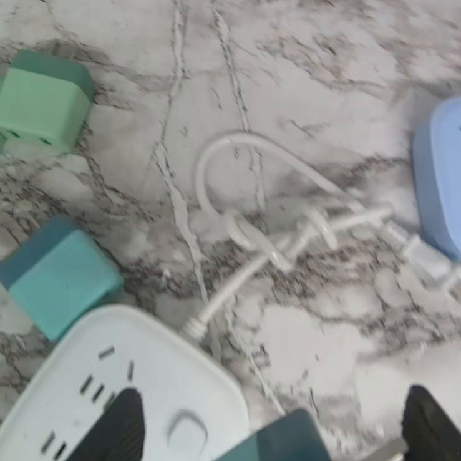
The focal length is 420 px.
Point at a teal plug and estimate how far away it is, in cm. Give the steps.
Position in the image: (60, 274)
Edges: (28, 239), (88, 309)
Apparent size = sqrt((88 - 28)^2 + (309 - 239)^2) = 92 px
True size ≈ 4.4 cm
Distance from the camera = focal length * true size / apparent size = 420 * 4.4 / 92 = 20.1 cm
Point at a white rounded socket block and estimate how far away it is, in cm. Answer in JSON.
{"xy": [118, 349], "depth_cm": 18.5}
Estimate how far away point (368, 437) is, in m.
0.083
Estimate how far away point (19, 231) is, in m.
0.225
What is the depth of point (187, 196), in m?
0.240
